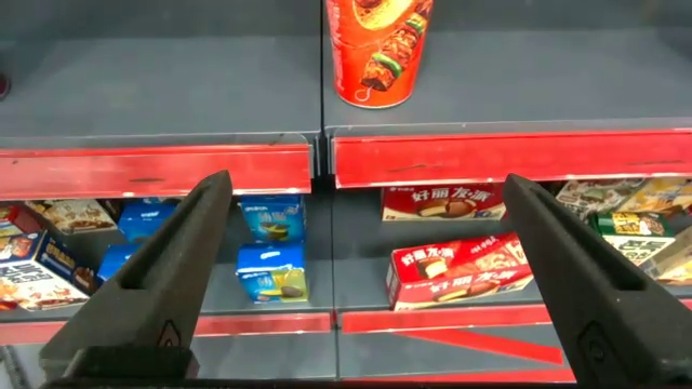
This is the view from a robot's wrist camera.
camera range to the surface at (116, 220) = 614 millimeters.
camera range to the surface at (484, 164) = 301 millimeters.
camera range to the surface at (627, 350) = 68 millimeters.
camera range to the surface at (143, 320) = 70 millimeters.
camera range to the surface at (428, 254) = 540 millimeters.
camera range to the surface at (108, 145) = 271 millimeters.
